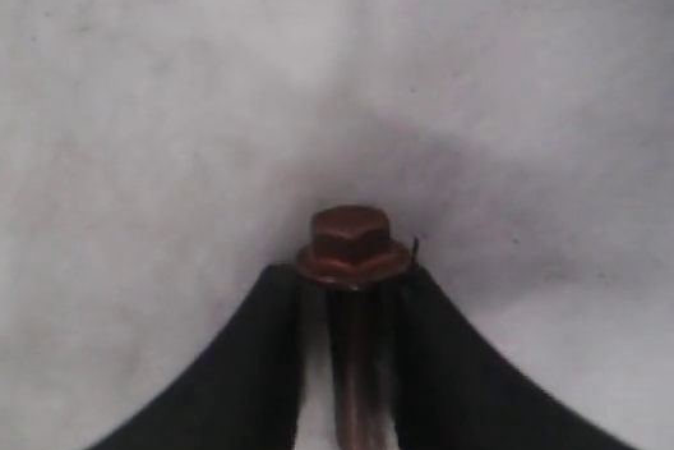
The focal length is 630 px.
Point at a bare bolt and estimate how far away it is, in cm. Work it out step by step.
Position in the image: (350, 251)
Endpoints: (297, 266), (389, 232)
Apparent span = √((389 - 297)² + (266 - 232)²) = 98 px
True span ≈ 1.8 cm
Distance = focal length × true span / apparent span = 630 × 1.8 / 98 = 11.6 cm
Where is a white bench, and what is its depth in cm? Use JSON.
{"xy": [121, 45], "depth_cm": 11.9}
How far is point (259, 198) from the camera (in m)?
0.124
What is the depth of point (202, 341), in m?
0.127
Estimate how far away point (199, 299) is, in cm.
12.5
